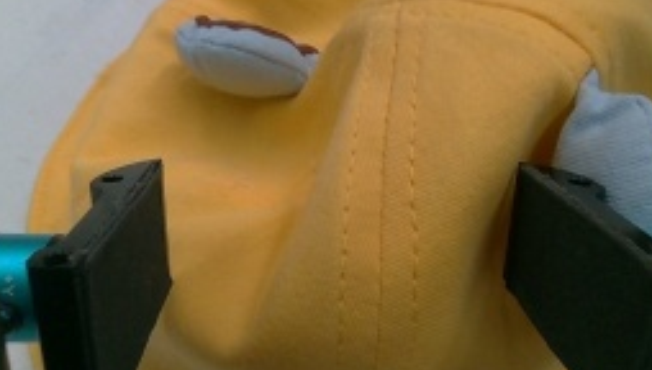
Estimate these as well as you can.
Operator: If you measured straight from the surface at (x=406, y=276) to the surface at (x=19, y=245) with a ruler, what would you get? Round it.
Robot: approximately 6 cm
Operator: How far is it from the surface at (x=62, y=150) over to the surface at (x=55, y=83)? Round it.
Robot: approximately 4 cm
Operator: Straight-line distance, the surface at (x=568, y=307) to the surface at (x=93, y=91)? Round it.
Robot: approximately 20 cm
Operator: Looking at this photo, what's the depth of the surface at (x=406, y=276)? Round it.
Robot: approximately 9 cm
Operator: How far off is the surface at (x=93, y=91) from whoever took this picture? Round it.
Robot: approximately 22 cm
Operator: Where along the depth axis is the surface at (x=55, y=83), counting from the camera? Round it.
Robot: approximately 22 cm
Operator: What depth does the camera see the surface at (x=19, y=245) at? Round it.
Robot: approximately 8 cm
